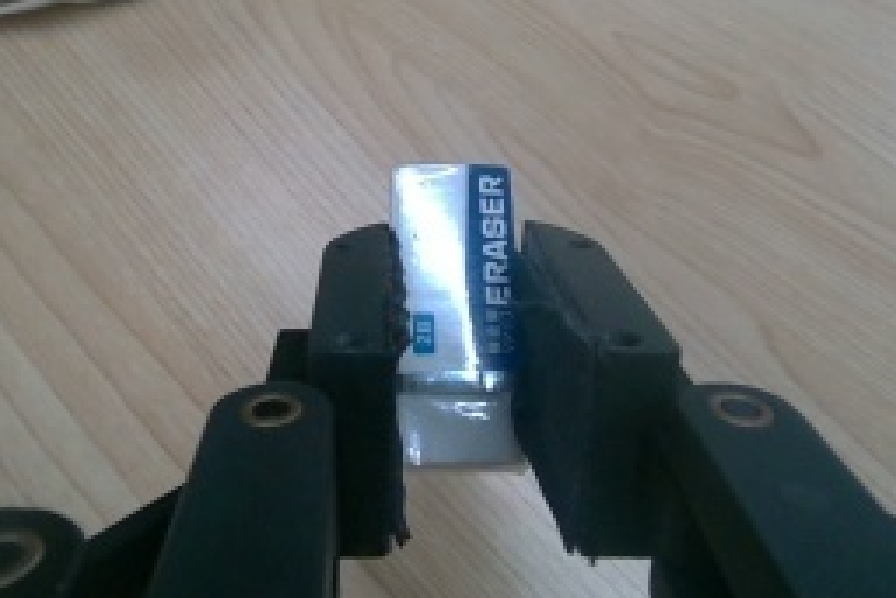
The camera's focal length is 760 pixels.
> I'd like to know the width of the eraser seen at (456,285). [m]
About 0.012 m
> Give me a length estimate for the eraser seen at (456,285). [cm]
About 3.5 cm
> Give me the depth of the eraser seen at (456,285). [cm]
About 8.9 cm
